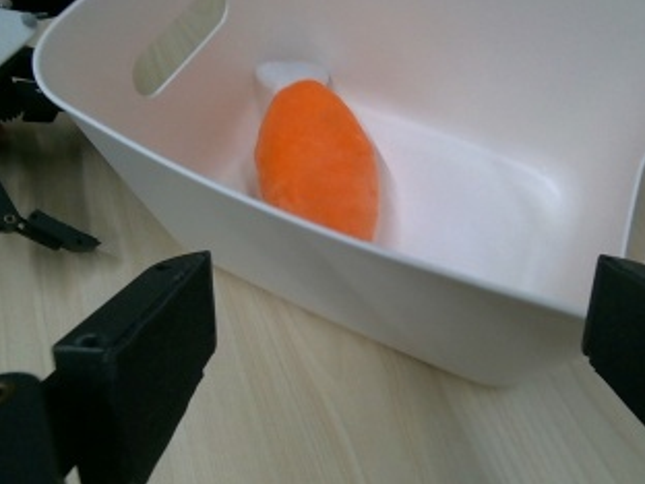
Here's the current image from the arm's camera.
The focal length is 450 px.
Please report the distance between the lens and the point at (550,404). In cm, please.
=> 25.1 centimeters
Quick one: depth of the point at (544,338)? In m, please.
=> 0.144 meters
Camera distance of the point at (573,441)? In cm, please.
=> 24.2 centimeters
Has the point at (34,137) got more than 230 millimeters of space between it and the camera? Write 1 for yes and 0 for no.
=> 1
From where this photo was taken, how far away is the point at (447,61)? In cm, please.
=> 30.0 centimeters
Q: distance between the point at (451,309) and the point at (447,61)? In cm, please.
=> 21.1 centimeters
